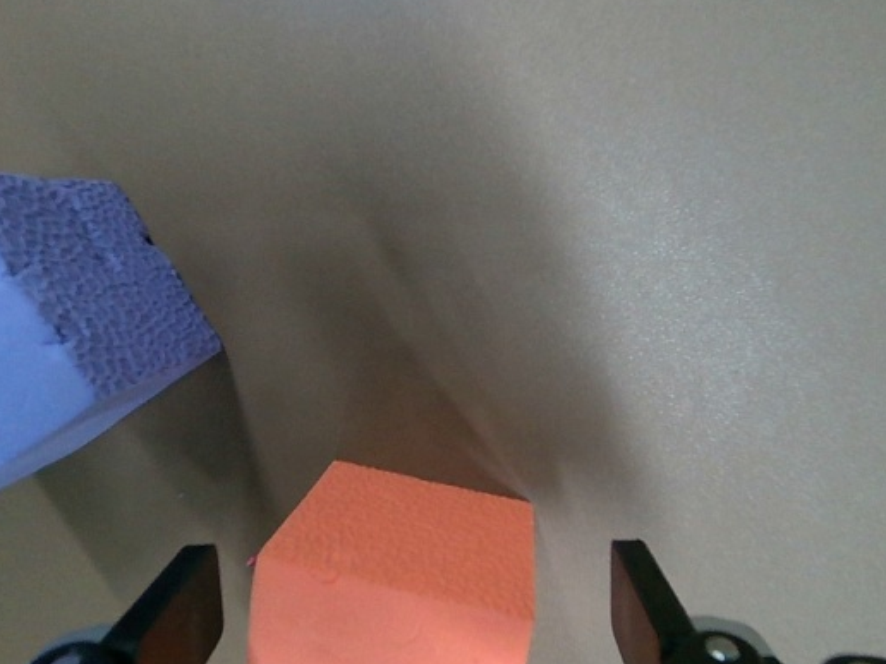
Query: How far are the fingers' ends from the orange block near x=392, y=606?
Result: approx. 0.034 m
